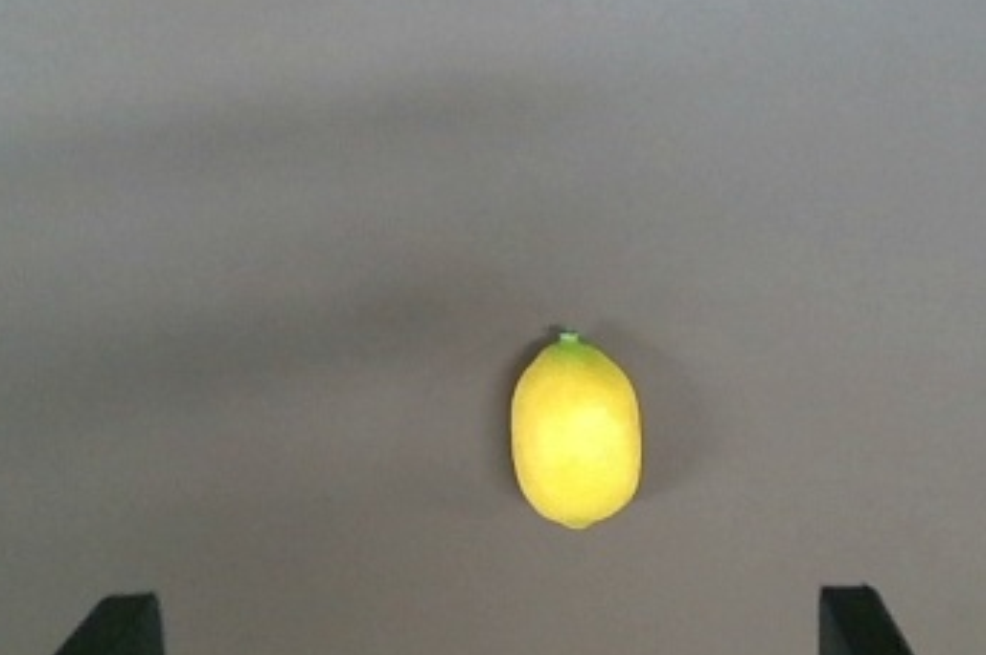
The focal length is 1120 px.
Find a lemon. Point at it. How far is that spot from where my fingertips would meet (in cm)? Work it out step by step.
Where the fingertips would meet: at (494, 604), depth ≈ 16.4 cm
Lemon: at (576, 438), depth ≈ 49.7 cm
Forward = object depth - fingertip depth = 49.7 - 16.4 = 33.3 cm
Right of the fingertips ≈ 1.5 cm
Down from the fingertips ≈ 4.7 cm
Total distance = √(forward² + right² + down²) = √(33.3² + 1.5² + 4.7²) = 33.7 cm
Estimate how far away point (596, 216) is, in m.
0.537
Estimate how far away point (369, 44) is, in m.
0.523
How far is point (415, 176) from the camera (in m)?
0.535
